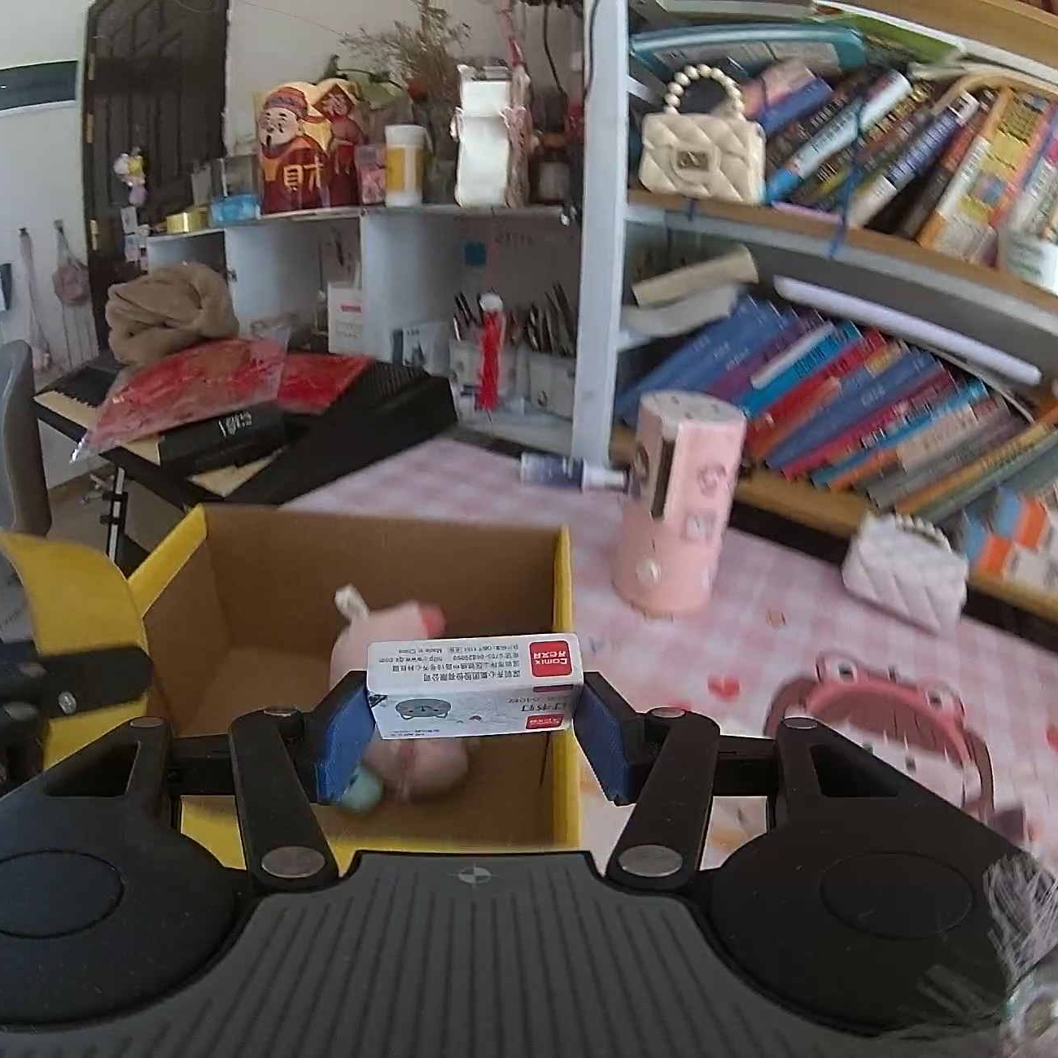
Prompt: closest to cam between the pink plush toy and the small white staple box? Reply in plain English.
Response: Of the pink plush toy and the small white staple box, the shallower in depth is the small white staple box.

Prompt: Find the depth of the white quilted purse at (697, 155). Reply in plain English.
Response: The range from the camera to the white quilted purse at (697, 155) is 454 millimeters.

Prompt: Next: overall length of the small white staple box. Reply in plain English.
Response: Physically, the small white staple box is about 47 millimeters in length.

